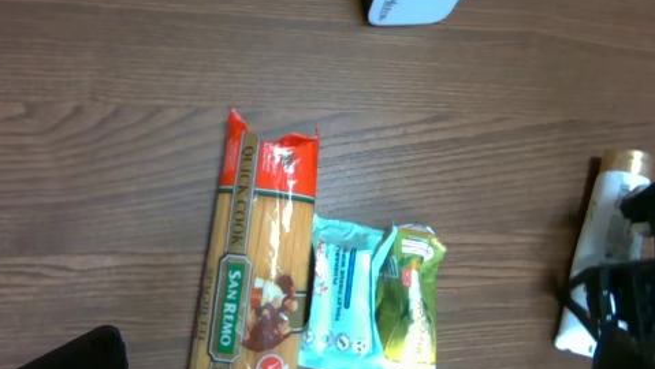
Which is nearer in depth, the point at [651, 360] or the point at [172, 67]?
The point at [651, 360]
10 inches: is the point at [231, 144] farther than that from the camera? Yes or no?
Yes
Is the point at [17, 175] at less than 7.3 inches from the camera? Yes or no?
No
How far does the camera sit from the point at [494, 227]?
17.2 inches
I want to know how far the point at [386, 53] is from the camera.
17.5 inches
